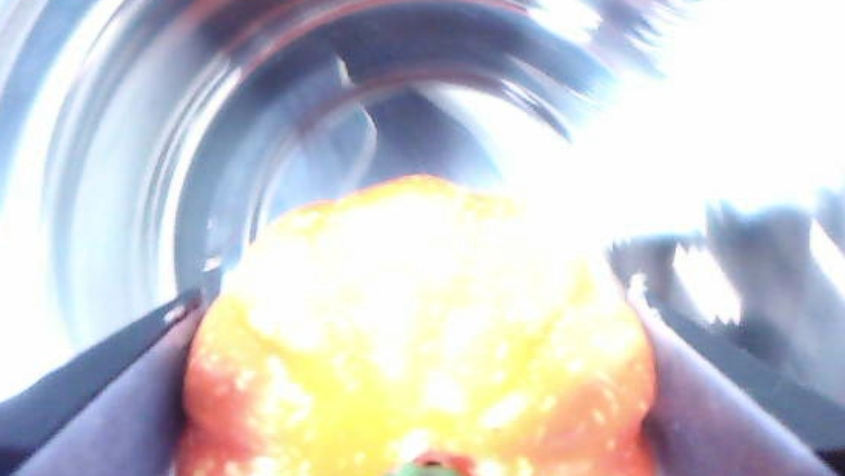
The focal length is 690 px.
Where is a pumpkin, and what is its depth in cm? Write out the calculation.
Pixel: (419, 365)
Edges: (190, 359), (651, 359)
Size in the image = 651 - 190 = 461 px
Actual size: about 7.2 cm
Depth = focal length * actual size / size in the image = 690 * 7.2 / 461 = 10.8 cm
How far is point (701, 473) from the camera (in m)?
0.107
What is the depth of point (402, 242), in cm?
10.5
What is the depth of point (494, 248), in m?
0.108
